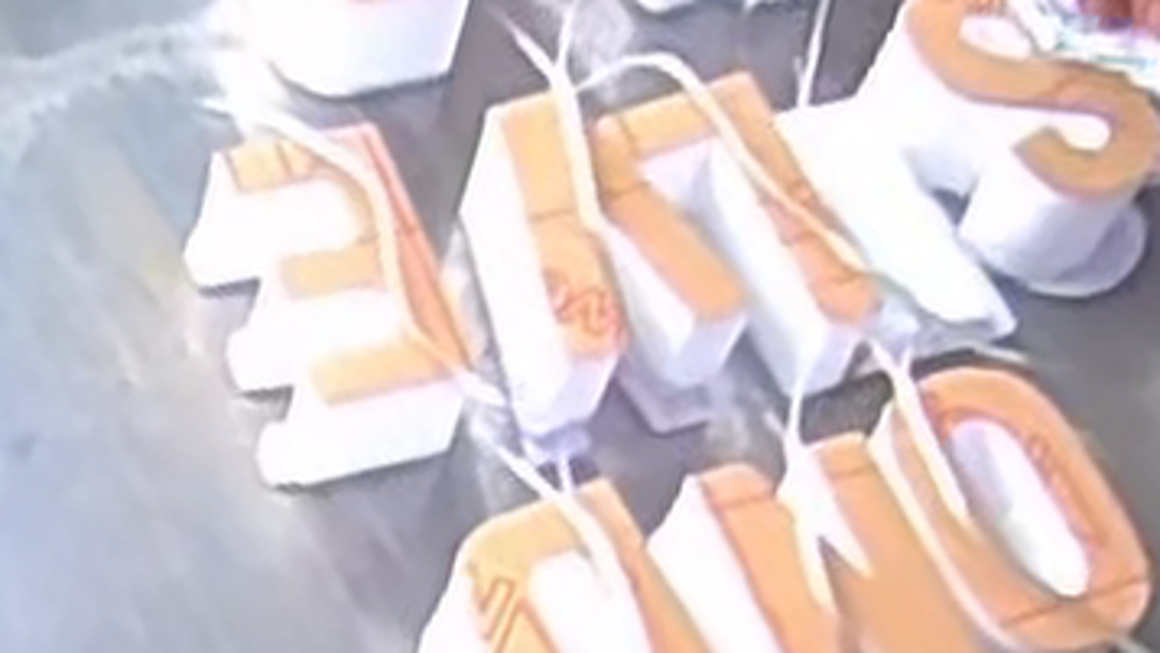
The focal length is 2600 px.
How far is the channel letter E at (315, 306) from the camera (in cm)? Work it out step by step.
Endpoints: (260, 130), (381, 472)
Physical size: about 9.9 cm
Size in the image = sqrt((381 - 260)^2 + (472 - 130)^2) = 363 px
Distance from the camera = focal length * physical size / size in the image = 2600 * 9.9 / 363 = 70.9 cm
